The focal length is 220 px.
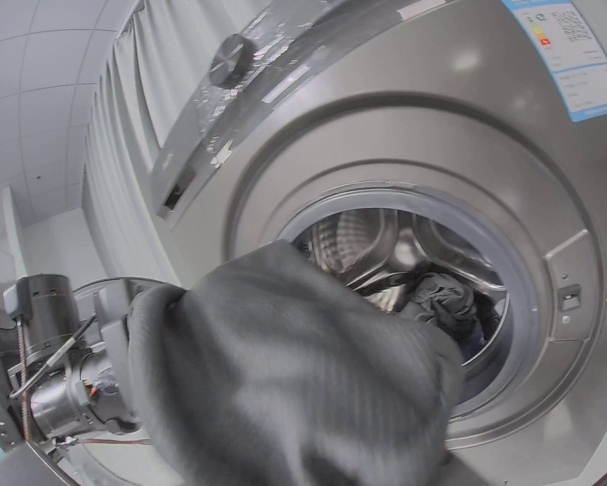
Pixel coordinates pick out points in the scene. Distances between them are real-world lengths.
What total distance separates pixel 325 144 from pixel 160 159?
0.32m

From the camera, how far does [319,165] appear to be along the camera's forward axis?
0.21 m

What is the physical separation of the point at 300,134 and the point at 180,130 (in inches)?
8.62

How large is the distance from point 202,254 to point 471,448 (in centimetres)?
52.6

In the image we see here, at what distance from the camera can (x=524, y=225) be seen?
12.2cm

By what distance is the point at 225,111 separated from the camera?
22.6 cm

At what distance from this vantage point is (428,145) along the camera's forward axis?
14.9cm

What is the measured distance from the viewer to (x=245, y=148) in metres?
0.23

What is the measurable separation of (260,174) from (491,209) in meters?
0.22

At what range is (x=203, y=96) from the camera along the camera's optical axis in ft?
0.83

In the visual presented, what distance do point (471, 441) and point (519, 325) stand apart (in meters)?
0.22

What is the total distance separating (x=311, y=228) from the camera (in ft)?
0.77

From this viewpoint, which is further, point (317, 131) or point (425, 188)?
point (317, 131)

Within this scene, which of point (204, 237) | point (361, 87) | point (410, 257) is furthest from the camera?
point (410, 257)

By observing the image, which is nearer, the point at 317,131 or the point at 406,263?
the point at 317,131

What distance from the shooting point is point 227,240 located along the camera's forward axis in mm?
308

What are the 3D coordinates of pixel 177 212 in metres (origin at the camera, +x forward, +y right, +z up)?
(0.357, -0.215, 0.055)

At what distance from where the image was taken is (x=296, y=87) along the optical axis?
0.18m

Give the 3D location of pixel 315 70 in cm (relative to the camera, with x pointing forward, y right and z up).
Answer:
(16.8, 0.7, 14.9)

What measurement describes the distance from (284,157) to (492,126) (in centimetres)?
18.3

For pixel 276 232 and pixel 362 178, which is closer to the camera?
pixel 362 178

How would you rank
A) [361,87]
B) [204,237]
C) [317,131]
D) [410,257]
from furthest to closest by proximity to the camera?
[410,257] > [204,237] > [317,131] > [361,87]

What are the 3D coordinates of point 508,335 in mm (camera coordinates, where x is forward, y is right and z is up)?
(178, 238, -102)
